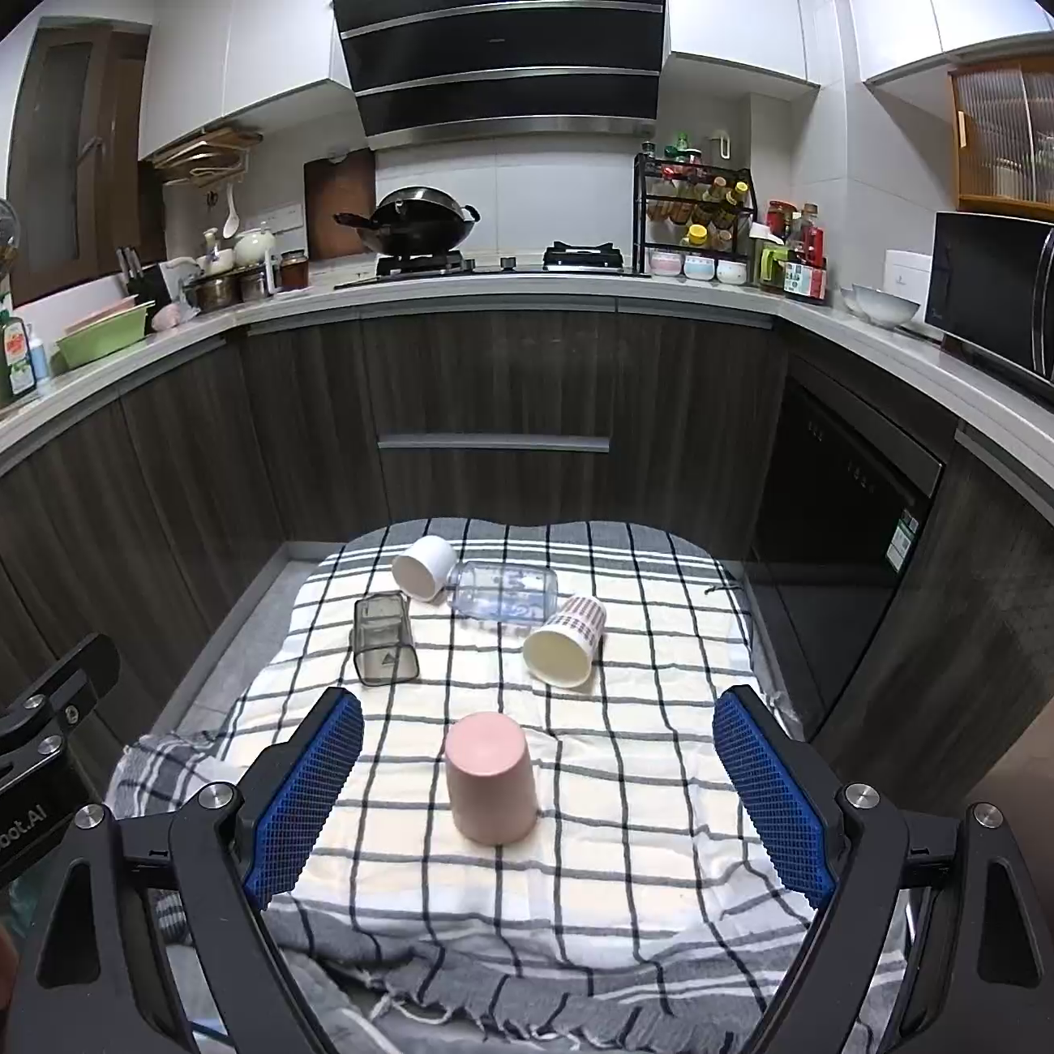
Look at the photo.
[request] How wide does the striped paper cup located at x=565, y=640 measure?
[reply] Close to 0.070m.
[request] the depth at the checked cloth located at x=612, y=811?
[reply] Looks like 0.392m.
[request] What's the straight distance from the pink cup located at x=492, y=787 over to the white cup located at x=423, y=566?
[reply] Around 0.326m, point to point.
[request] how long is the striped paper cup located at x=565, y=640
[reply] That's around 0.100m.
